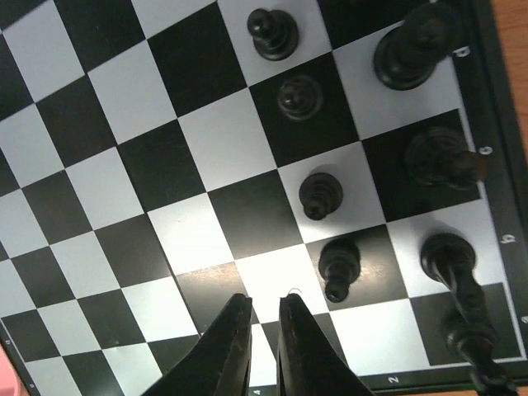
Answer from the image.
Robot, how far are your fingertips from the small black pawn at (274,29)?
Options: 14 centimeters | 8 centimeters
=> 8 centimeters
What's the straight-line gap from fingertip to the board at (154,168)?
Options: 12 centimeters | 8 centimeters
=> 8 centimeters
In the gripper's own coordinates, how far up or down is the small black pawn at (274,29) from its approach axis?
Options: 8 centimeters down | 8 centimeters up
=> 8 centimeters up
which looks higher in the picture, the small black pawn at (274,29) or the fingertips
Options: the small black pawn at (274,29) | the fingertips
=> the small black pawn at (274,29)
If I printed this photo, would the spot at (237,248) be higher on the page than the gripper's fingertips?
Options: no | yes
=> yes
